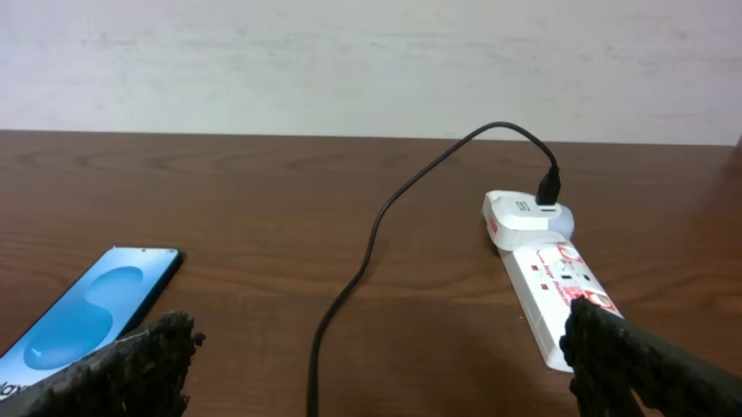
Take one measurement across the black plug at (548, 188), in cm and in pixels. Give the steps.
True span ≈ 3.7 cm
Edge pixels: (544, 205), (555, 166)
Apparent span = √((555 − 544)² + (205 − 166)²) = 41 px
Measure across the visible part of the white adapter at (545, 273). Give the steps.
True span ≈ 6.5 cm
Edge pixels: (515, 288), (581, 258)
Apparent span = √((581 − 515)² + (288 − 258)²) = 72 px
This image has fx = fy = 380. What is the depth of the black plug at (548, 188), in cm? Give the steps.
Depth = focal length × true span ÷ apparent span = 380 × 3.7 ÷ 41 = 34.3 cm
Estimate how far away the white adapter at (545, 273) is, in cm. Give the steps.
Depth = focal length × true span ÷ apparent span = 380 × 6.5 ÷ 72 = 34.3 cm
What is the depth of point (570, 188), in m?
0.47
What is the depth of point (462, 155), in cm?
55.3
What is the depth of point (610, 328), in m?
0.08
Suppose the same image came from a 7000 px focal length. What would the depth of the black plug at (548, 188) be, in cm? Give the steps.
Depth = focal length × true span ÷ apparent span = 7000 × 3.7 ÷ 41 = 631.7 cm
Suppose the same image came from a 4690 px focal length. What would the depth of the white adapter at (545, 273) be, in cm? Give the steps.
Depth = focal length × true span ÷ apparent span = 4690 × 6.5 ÷ 72 = 423.4 cm
